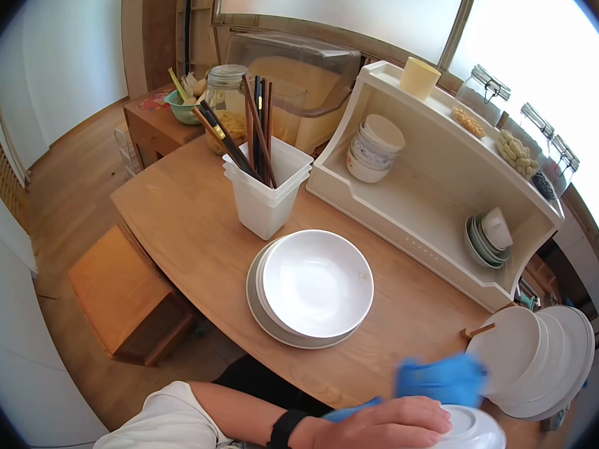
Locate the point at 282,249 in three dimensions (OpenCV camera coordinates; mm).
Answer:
(-22, 32, 296)

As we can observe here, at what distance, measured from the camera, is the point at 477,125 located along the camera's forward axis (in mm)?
348

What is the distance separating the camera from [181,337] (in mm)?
791

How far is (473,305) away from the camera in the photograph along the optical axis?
0.386 m

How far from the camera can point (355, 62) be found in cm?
45.3

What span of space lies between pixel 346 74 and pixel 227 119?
0.307 metres

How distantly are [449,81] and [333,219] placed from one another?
474mm

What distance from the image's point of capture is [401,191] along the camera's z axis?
0.562 m

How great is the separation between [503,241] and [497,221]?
0.056 metres

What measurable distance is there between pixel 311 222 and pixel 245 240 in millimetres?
136

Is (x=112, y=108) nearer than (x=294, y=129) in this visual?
No

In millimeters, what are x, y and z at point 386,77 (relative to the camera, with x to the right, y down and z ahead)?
(191, -323, 408)

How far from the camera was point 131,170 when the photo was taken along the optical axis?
1.204 metres

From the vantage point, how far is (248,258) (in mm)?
396

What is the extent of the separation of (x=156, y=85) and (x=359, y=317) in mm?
1749

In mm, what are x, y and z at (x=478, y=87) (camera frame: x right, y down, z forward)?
(331, -252, 270)

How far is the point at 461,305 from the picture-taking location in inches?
15.31

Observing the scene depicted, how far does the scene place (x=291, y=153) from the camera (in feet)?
1.139

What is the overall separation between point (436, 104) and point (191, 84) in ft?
2.724
